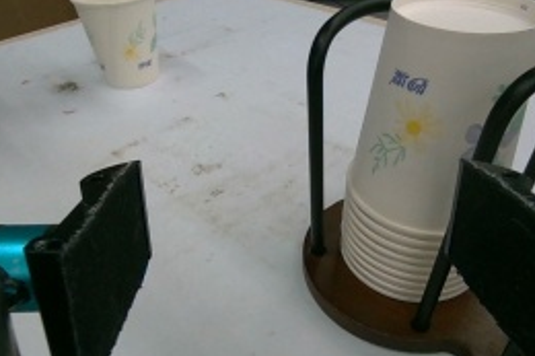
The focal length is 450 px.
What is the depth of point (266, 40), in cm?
51.2
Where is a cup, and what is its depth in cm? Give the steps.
Pixel: (126, 36)
Edge pixels: (86, 35), (154, 33)
Size in the image = sqrt((154 - 86)**2 + (35 - 33)**2) = 68 px
Real size ~ 6.1 cm
Depth = focal length * real size / size in the image = 450 * 6.1 / 68 = 40.4 cm
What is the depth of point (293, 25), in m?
0.548
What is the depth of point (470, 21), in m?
0.149
